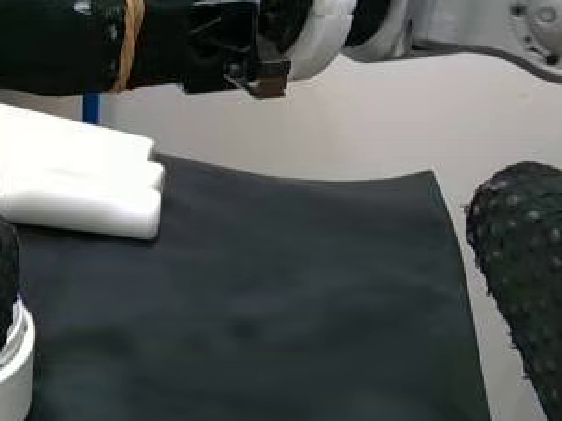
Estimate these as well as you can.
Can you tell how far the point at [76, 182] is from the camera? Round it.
approximately 0.42 m
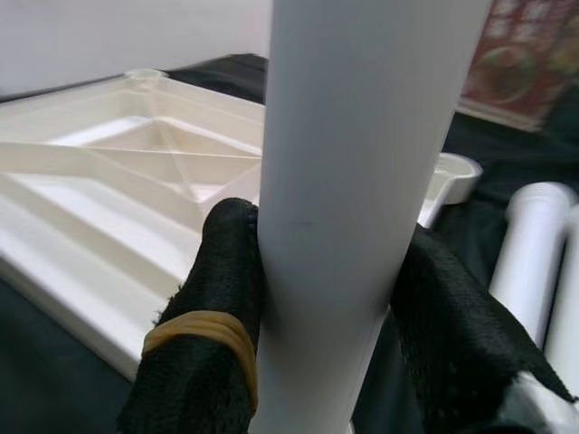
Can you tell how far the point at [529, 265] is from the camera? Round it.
approximately 0.30 m
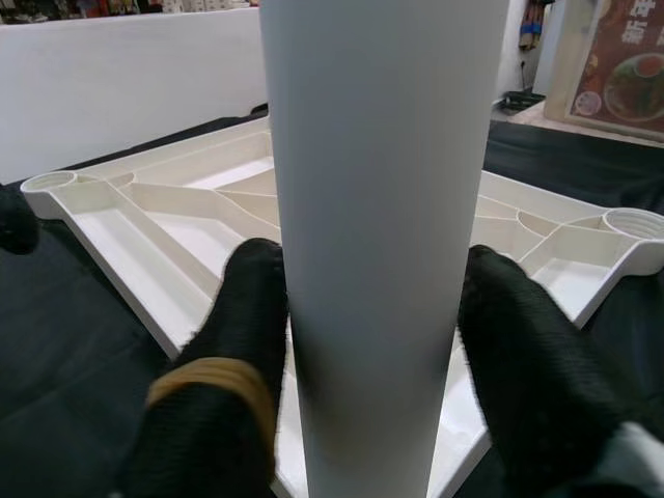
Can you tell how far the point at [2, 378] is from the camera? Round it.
approximately 0.28 m
